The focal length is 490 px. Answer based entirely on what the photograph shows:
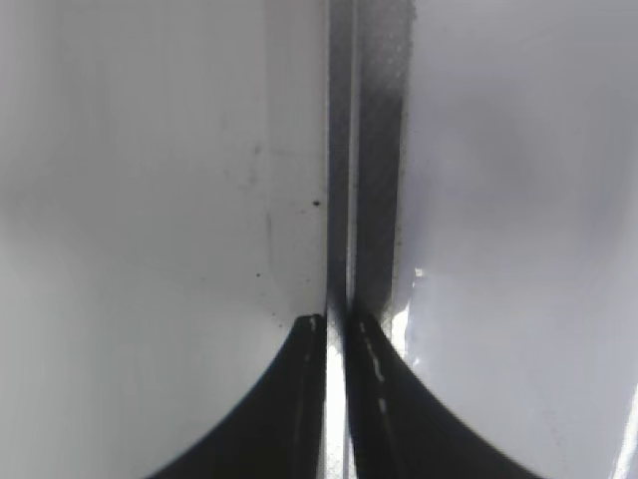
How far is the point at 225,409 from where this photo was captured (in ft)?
0.44

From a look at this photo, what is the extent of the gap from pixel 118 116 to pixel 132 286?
41 mm

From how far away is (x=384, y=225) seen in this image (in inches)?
4.36

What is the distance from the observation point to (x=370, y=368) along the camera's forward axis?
90 mm

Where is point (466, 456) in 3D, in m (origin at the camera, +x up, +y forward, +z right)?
(-0.031, 0.065, 0.019)

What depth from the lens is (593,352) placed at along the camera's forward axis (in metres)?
0.12

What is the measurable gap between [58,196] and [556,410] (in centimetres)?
13.3

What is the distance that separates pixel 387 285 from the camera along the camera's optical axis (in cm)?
11.6

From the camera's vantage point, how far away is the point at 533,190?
10.7 cm

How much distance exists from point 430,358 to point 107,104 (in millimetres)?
96

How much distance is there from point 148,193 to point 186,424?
0.217 feet

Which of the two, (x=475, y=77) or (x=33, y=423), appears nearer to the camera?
(x=475, y=77)

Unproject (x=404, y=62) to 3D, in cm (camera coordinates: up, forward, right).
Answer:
(3.2, 9.9, 1.7)

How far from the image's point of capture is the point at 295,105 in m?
0.10

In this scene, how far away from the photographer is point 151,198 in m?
0.11

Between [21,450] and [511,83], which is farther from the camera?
[21,450]

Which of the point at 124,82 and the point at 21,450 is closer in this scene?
the point at 124,82

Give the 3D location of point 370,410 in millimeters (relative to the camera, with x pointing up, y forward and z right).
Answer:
(-30, 78, 8)

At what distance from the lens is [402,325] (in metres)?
0.12

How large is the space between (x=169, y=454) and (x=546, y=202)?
119 mm
